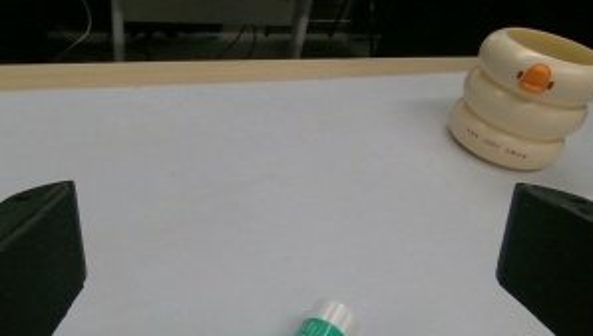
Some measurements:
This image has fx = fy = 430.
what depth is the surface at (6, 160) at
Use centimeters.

28.1 cm

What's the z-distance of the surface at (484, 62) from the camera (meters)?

0.385 m

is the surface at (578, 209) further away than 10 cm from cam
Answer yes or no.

no

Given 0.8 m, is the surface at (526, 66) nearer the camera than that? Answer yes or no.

yes

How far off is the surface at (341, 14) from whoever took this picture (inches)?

96.0 in

